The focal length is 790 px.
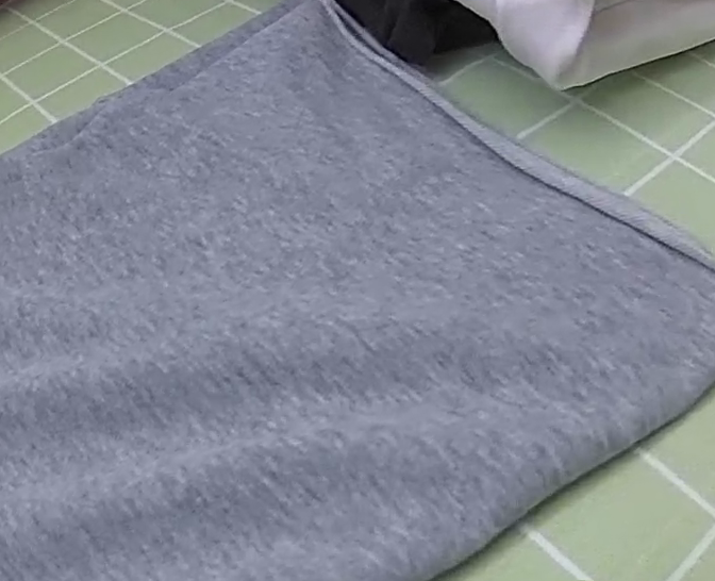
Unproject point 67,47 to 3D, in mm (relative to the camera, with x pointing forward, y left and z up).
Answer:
(381, 148, 130)

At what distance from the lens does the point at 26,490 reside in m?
0.194

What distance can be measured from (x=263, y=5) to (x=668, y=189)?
222 millimetres

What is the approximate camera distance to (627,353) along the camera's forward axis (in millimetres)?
206

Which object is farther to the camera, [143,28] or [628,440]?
[143,28]

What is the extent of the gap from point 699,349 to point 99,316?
6.84 inches

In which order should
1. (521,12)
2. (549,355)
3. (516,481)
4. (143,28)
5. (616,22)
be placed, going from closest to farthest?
(516,481) < (549,355) < (521,12) < (616,22) < (143,28)

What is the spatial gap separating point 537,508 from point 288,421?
0.221ft

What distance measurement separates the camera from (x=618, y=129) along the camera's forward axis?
0.951 feet

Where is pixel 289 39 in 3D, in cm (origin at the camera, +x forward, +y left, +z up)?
(31.6, 2.7, 10.4)

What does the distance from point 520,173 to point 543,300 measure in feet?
0.199

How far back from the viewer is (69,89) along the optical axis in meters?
0.349

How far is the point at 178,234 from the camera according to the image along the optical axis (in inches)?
10.28

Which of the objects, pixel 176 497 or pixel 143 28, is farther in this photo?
pixel 143 28

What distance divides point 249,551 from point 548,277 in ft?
0.374

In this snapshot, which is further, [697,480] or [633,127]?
[633,127]

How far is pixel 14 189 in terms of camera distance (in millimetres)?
271

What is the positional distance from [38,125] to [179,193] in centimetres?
10.5

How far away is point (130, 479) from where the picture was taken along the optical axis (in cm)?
18.8

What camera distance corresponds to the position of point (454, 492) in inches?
7.12

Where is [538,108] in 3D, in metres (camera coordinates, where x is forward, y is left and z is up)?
(0.301, -0.071, 0.073)

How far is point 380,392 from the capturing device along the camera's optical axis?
20.7 centimetres

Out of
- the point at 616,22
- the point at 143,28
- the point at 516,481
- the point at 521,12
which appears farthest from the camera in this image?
the point at 143,28
